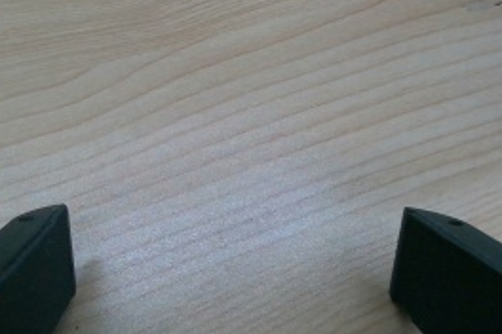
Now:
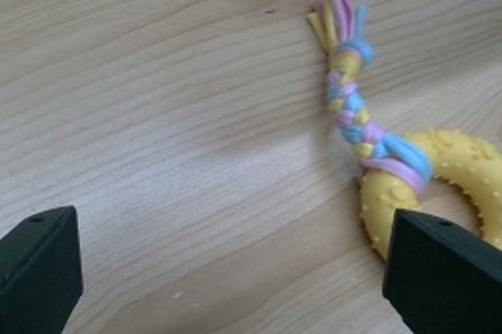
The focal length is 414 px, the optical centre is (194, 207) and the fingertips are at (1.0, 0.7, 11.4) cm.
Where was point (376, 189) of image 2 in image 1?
out of view
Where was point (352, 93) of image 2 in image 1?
out of view
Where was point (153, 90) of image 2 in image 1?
[364, 91]
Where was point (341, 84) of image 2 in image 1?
out of view
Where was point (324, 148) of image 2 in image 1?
out of view
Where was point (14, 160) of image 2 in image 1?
[192, 170]
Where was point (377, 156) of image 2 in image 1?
out of view
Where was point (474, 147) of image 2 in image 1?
out of view
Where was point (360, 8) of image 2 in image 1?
out of view
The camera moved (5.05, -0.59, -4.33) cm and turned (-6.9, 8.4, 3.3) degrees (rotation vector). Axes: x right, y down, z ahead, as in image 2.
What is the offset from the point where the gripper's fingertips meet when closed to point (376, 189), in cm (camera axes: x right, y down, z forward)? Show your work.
In image 1: out of view, so can't triangulate
Depth by eye ≈ 15.0 cm
Right of the camera = (x - centre x) × depth / focal length = (376 - 194) × 15.0 / 414 = 6.6 cm
Down from the camera = (y - centre y) × depth / focal length = (189 - 207) × 15.0 / 414 = -0.7 cm
From the fingertips = (right, down, depth) - fingertips = (6.6, -0.7, 15.0) - (1.0, 0.7, 11.4) = (5.6, -1.4, 3.6) cm
Between the fingers? no
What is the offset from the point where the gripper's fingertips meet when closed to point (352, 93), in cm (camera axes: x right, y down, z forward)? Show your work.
In image 1: out of view, so can't triangulate
Depth by eye ≈ 16.3 cm
Right of the camera = (x - centre x) × depth / focal length = (352 - 194) × 16.3 / 414 = 6.2 cm
Down from the camera = (y - centre y) × depth / focal length = (93 - 207) × 16.3 / 414 = -4.5 cm
From the fingertips = (right, down, depth) - fingertips = (6.2, -4.5, 16.3) - (1.0, 0.7, 11.4) = (5.2, -5.2, 4.9) cm
Between the fingers? no
